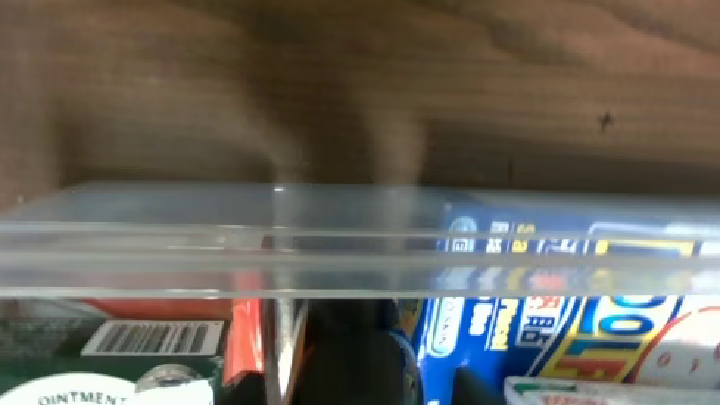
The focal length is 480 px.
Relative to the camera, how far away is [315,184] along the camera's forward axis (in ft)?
0.551

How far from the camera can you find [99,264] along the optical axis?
0.511 ft

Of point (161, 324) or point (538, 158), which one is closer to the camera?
point (161, 324)

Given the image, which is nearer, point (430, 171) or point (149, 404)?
point (149, 404)

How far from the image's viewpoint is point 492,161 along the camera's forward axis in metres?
0.176

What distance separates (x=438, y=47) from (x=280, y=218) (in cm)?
7.9

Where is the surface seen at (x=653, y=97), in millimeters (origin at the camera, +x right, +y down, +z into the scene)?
(108, -38, 180)

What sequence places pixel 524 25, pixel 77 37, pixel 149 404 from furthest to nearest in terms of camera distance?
pixel 524 25, pixel 77 37, pixel 149 404

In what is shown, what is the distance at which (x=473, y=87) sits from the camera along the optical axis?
0.169 m

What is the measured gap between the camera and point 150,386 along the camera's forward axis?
0.107 m

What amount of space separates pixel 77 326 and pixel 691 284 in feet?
0.636

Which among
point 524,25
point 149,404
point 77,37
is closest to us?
point 149,404

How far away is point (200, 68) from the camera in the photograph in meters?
0.154

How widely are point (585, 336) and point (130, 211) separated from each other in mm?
160

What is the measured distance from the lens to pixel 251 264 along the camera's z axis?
0.162m

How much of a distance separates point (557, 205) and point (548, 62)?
0.053 meters

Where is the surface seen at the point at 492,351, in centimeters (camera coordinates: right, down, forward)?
(4.5, 5.0, 16.1)

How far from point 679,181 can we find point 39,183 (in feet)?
0.767

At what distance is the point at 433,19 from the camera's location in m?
0.161

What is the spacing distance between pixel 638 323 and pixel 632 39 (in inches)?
3.93

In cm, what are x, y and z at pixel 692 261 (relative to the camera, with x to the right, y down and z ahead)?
(11.2, 2.0, 16.3)

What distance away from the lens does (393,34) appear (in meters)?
0.161
